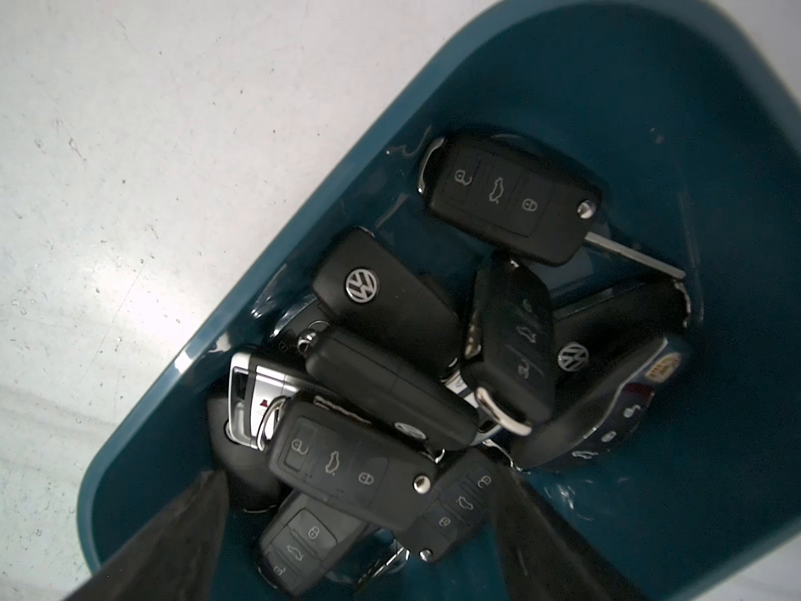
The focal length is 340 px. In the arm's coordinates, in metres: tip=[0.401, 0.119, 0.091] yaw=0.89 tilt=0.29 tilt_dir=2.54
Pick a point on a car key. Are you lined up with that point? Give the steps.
Car key: pixel (352, 464)
Going straight down, the gripper lands at: (359, 439)
Gap right in the picture ~ -0.002 m
Gap up in the picture ~ -0.008 m
Picture right, in the arm's axes = (cos(yaw), sin(yaw)) = (cos(0.89), sin(0.89)) = (0.629, 0.777)
Picture up, in the arm's axes = (-sin(yaw), cos(yaw)) = (-0.777, 0.629)
Move = gap right * picture right + gap up * picture up = -0.002 * (0.629, 0.777) + (-0.008) * (-0.777, 0.629) = (0.005, -0.007) m
Target = tip + move = (0.401, 0.119) + (0.005, -0.007) = (0.406, 0.112) m
Length of the move = sqrt(0.005**2 + (-0.007)**2) = 0.009 m
Lined up (within 0.02 m)? 0.009 < 0.02, so yes
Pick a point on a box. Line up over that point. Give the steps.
Box: pixel (720, 156)
Going straight down, the gripper lands at: (359, 439)
Gap right in the picture ~ 0.100 m
Gap up in the picture ~ 0.088 m
Picture right, in the arm's axes = (cos(yaw), sin(yaw)) = (cos(0.89), sin(0.89)) = (0.629, 0.777)
Picture up, in the arm's axes = (-sin(yaw), cos(yaw)) = (-0.777, 0.629)
Move = gap right * picture right + gap up * picture up = 0.100 * (0.629, 0.777) + 0.088 * (-0.777, 0.629) = (-0.005, 0.133) m
Target = tip + move = (0.401, 0.119) + (-0.005, 0.133) = (0.396, 0.252) m
Length of the move = sqrt((-0.005)**2 + 0.133**2) = 0.133 m
Lined up already (within 0.02 m)? 0.133 >= 0.02, so no
